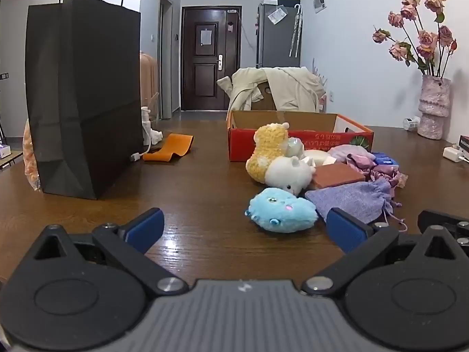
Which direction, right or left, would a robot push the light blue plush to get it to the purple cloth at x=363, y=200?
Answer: Right.
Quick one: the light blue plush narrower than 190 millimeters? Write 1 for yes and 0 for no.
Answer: 1
